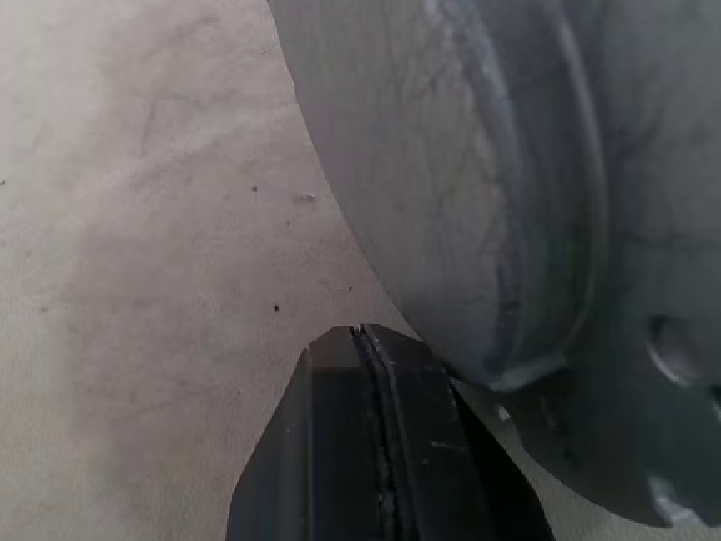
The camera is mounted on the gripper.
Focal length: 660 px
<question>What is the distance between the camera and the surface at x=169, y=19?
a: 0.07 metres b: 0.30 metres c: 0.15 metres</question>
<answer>c</answer>
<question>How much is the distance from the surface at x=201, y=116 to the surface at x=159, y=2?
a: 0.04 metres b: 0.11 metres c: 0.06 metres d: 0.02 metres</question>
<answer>a</answer>
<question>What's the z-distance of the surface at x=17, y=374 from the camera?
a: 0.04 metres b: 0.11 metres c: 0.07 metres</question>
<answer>b</answer>
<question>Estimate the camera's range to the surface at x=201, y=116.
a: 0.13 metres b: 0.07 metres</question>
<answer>a</answer>
